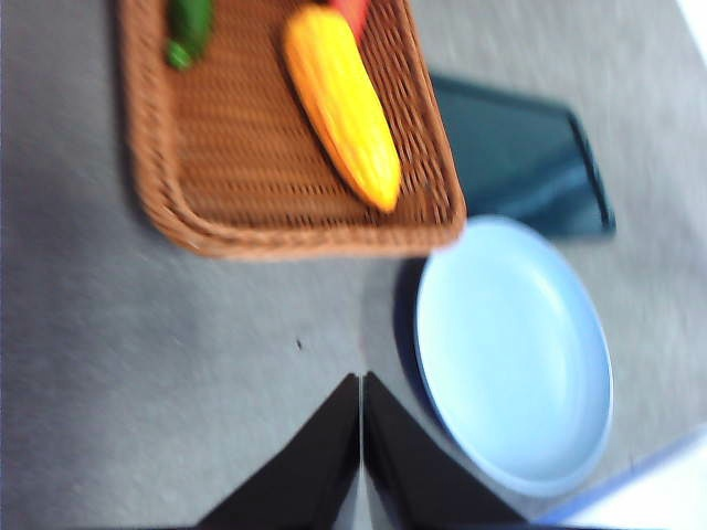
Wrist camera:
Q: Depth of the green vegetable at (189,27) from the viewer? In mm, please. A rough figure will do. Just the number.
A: 289
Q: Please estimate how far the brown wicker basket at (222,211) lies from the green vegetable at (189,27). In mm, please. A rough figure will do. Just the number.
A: 107
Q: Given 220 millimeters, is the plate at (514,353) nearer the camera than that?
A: no
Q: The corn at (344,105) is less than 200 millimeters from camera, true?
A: no
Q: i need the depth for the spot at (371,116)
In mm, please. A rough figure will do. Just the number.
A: 324
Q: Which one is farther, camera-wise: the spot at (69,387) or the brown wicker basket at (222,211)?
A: brown wicker basket at (222,211)
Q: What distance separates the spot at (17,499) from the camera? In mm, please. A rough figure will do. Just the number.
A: 212
